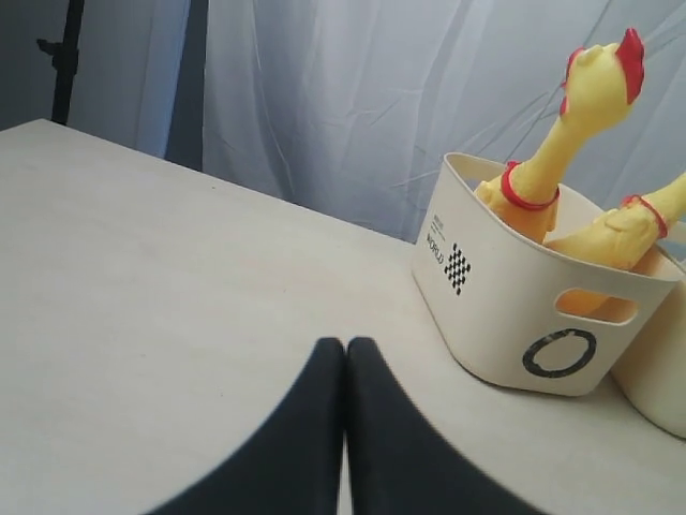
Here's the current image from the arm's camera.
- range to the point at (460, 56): 29.3 in
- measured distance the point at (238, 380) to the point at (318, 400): 12.6 in
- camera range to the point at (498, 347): 18.1 in
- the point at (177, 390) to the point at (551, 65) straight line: 25.1 in
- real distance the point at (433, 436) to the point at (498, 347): 16.1 in
